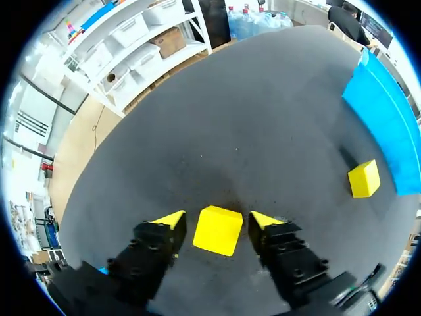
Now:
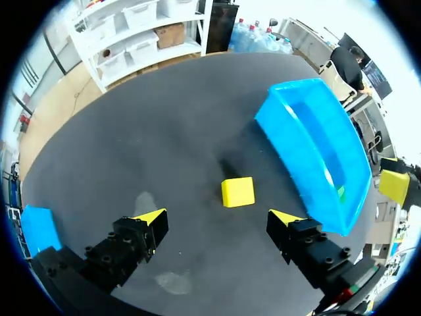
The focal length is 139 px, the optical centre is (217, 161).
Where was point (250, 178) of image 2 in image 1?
[374, 161]
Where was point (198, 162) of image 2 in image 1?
[324, 158]
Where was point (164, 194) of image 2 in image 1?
[301, 211]
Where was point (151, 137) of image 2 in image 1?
[257, 139]
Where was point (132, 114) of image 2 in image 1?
[206, 114]
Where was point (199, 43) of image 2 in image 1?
[201, 41]
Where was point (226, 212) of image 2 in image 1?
[354, 204]
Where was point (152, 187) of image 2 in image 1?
[285, 208]
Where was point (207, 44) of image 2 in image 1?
[210, 39]
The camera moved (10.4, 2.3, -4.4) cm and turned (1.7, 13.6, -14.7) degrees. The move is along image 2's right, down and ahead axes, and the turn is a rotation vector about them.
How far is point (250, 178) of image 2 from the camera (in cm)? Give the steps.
Match in image 1: (374, 161)
Lens distortion: too large to triangulate
Depth by eye ~ 15.3 cm
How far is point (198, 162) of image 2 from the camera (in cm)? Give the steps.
Match in image 1: (324, 158)
Lens distortion: too large to triangulate
Depth by eye ~ 18.0 cm
